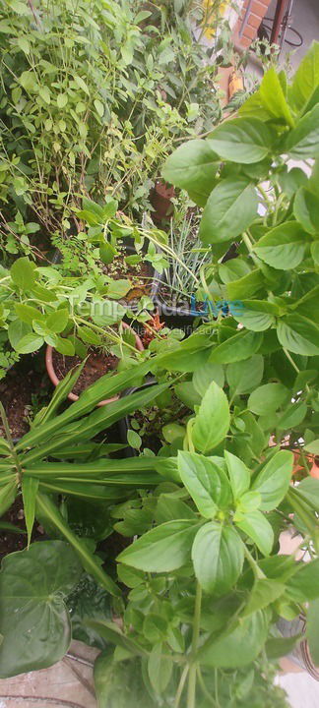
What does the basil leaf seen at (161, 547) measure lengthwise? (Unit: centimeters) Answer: 8.2 centimeters
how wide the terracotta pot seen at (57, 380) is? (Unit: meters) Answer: 0.211 meters
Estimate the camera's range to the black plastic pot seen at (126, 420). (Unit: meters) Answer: 1.149 meters
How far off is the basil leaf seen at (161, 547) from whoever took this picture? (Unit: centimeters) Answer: 56.3 centimeters
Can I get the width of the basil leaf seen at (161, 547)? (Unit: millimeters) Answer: 45 millimeters
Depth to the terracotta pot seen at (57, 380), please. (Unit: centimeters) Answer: 123.9 centimeters
